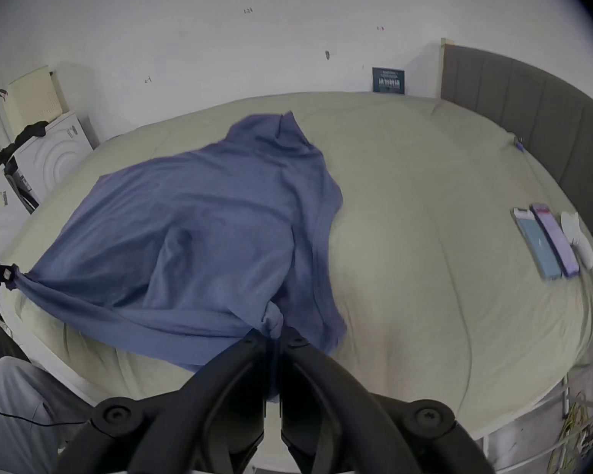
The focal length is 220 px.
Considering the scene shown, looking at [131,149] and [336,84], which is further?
[336,84]

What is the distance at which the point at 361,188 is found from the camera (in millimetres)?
327

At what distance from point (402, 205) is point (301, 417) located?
300mm

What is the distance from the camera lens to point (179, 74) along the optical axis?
0.859 m

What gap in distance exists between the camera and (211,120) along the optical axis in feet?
2.259

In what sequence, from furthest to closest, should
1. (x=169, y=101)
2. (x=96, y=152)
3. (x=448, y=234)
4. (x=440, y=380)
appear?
(x=169, y=101) → (x=96, y=152) → (x=448, y=234) → (x=440, y=380)

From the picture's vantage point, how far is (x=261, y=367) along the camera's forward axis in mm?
82

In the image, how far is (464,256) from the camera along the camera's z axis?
0.229 metres

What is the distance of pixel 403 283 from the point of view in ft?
0.717

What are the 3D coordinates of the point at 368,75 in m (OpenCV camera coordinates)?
(0.372, -0.793, 0.840)

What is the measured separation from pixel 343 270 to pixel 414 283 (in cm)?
8.4

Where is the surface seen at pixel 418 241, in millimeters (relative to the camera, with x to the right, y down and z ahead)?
(158, 6, 253)

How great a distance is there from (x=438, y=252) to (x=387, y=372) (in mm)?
162

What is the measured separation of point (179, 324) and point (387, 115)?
2.329 feet

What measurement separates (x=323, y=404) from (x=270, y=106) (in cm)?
86.5

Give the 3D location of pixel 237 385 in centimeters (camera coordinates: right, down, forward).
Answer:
(-2.0, 5.3, 6.3)

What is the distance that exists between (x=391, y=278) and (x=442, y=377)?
0.121 metres

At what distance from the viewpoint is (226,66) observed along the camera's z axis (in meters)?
0.847

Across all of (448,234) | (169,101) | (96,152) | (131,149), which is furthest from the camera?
(169,101)

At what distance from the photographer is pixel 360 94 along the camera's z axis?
806 millimetres

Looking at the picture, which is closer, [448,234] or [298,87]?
[448,234]

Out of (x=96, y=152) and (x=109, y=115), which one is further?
(x=109, y=115)

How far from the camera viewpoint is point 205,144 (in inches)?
20.26
